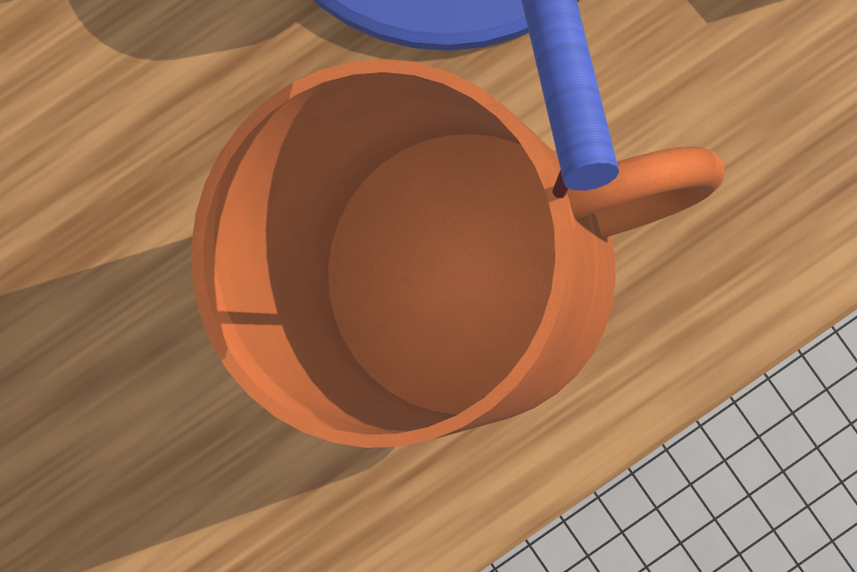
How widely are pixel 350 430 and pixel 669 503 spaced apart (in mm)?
1117

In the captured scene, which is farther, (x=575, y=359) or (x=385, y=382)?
(x=385, y=382)

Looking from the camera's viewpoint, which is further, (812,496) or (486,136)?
(812,496)

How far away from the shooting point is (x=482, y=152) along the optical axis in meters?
0.47

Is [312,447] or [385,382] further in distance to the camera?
[312,447]

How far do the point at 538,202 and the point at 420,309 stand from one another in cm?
4.7

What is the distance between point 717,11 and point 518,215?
0.12 meters

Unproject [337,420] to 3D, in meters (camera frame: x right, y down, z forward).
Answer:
(-0.022, 0.032, 0.385)

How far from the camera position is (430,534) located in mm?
524

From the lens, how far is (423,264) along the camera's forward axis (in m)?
0.48

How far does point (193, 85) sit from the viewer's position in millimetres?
539

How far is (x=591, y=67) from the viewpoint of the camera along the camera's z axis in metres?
0.30

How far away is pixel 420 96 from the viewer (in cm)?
40.2

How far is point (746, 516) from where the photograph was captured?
1448 mm

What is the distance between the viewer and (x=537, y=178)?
470mm

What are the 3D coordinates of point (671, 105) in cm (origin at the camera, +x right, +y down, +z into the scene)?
(8.2, -6.0, 53.6)

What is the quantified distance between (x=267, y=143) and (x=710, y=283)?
0.644 feet

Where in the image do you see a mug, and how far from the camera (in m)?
(411,254), 0.477 m
